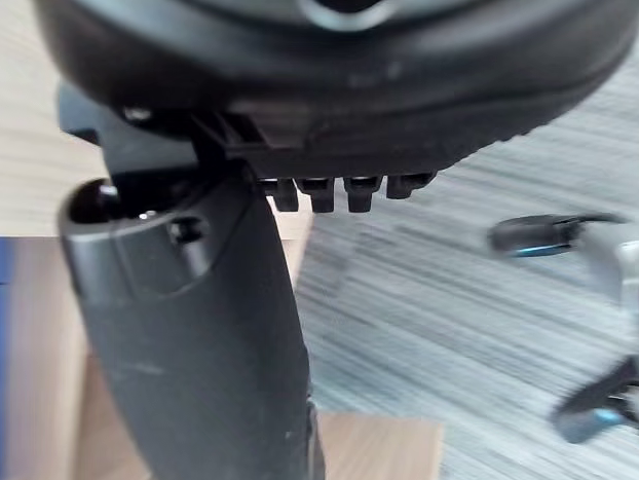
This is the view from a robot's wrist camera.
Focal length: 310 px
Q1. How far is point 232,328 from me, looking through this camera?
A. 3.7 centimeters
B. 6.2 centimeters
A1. B. 6.2 centimeters

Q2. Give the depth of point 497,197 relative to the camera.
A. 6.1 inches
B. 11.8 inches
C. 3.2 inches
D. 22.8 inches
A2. D. 22.8 inches

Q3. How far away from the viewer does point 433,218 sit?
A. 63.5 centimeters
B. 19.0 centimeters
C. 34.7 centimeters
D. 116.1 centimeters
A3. A. 63.5 centimeters

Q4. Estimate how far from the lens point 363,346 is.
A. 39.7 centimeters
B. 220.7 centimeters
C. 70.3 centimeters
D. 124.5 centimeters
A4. C. 70.3 centimeters

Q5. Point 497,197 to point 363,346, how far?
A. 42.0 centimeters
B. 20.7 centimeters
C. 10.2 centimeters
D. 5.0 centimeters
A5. A. 42.0 centimeters

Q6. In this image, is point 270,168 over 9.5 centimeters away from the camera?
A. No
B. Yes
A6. A. No

